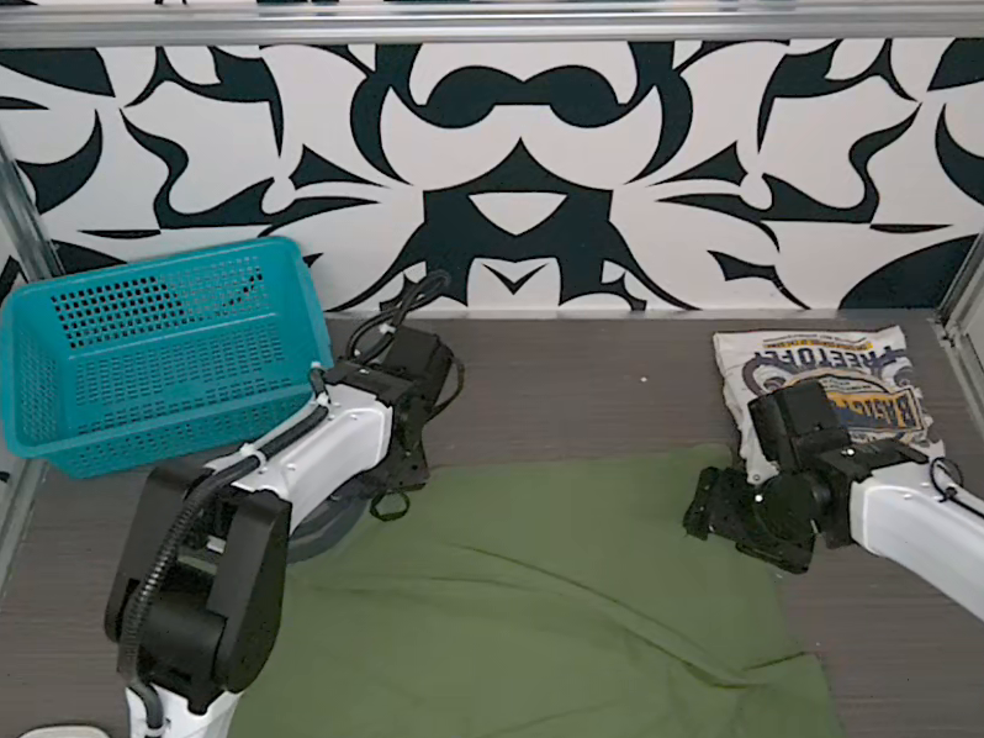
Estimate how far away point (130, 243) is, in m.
1.178
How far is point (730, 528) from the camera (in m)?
0.846
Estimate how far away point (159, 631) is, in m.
0.564
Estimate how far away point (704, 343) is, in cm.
119.3
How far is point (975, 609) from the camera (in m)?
0.570
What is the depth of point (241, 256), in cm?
118.0
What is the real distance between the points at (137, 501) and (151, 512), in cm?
1.2
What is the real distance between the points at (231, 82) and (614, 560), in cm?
66.5
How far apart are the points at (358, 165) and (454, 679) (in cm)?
59.9
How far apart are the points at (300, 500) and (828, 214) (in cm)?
83.1
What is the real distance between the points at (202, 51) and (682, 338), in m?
0.697
